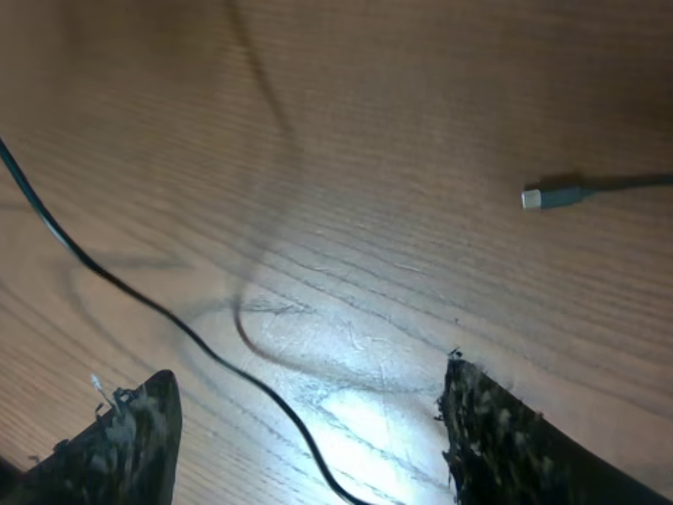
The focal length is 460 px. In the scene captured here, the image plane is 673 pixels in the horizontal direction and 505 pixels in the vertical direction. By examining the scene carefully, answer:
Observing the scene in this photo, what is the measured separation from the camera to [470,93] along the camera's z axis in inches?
8.44

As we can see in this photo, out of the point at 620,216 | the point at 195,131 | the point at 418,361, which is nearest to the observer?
the point at 620,216

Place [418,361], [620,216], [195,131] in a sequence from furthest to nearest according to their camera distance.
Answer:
[195,131] > [418,361] > [620,216]

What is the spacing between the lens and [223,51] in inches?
9.80

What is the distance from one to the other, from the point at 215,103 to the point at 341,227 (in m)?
0.102

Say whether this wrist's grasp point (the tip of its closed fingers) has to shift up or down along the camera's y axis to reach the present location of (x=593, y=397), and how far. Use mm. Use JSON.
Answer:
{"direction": "down", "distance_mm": 30}

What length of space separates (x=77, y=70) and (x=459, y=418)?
309mm

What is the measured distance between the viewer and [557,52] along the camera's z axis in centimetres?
20.4

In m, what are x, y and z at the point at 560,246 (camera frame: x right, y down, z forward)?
(0.098, -0.003, 0.209)

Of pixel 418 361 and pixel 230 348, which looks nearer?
pixel 418 361

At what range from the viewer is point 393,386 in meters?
0.234

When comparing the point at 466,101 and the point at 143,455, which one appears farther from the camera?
the point at 466,101

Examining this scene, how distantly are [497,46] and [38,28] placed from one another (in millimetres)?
288

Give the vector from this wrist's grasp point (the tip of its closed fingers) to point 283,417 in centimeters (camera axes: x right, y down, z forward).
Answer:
(-2.2, 5.8, 15.9)

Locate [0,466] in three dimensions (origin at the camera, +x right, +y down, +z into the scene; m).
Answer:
(-0.257, 0.164, 0.326)

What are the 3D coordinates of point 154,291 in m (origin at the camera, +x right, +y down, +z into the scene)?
(-0.112, 0.024, 0.273)

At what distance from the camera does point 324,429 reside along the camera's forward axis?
0.247 meters

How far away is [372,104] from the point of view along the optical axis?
228 millimetres

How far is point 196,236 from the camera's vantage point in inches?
10.32

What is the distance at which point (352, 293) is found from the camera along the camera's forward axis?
23.7 cm

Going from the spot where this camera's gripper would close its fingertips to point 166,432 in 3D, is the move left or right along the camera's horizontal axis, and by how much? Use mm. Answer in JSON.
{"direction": "left", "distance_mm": 23}

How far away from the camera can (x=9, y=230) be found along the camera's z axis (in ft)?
1.009

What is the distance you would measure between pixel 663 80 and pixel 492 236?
9.0cm

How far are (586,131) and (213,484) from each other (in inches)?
10.76

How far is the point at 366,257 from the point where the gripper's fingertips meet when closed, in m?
0.145

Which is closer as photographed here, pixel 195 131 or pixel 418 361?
pixel 418 361

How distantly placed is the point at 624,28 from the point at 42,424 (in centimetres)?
41.1
